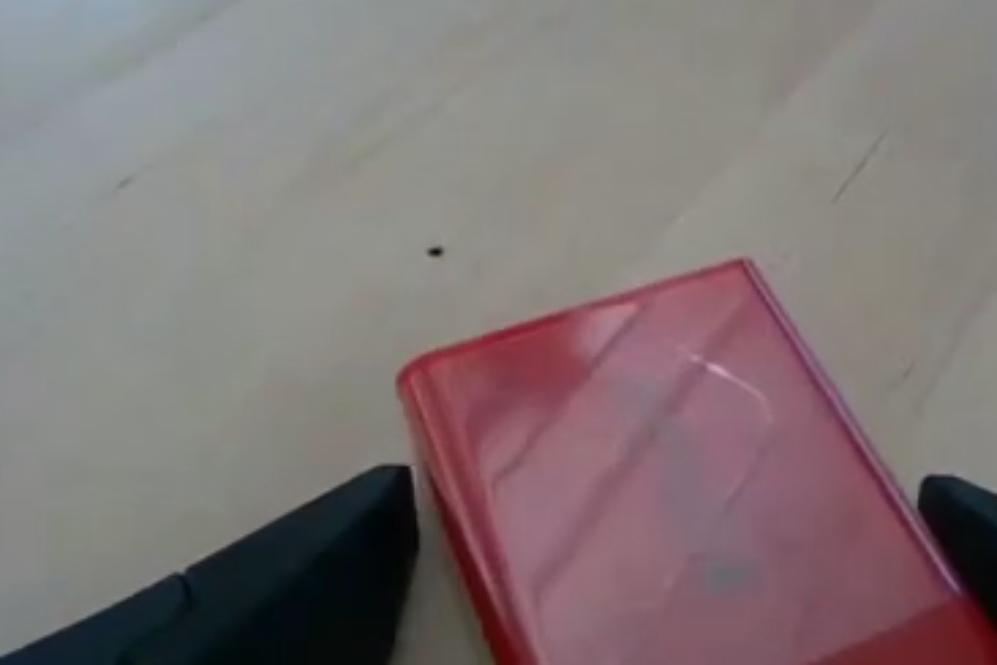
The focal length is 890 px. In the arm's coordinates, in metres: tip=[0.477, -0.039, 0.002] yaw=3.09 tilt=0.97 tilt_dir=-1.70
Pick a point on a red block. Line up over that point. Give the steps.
Red block: pixel (693, 535)
Going straight down, the gripper lands at: (658, 509)
Error right in the picture ≈ -0.001 m
Error up in the picture ≈ -0.013 m
Picture right, in the arm's axes = (cos(yaw), sin(yaw)) = (cos(3.09), sin(3.09)) = (-0.999, 0.052)
Picture up, in the arm's axes = (-sin(yaw), cos(yaw)) = (-0.052, -0.999)
Move = error right × picture right + error up × picture up = -0.001 × (-0.999, 0.052) + (-0.013) × (-0.052, -0.999) = (0.002, 0.013) m
Target = tip + move = (0.477, -0.039) + (0.002, 0.013) = (0.479, -0.026) m
Distance to move = √(0.002² + 0.013²) = 0.013 m
Lined up before the move (within 0.02 m)? 0.013 < 0.02, so yes
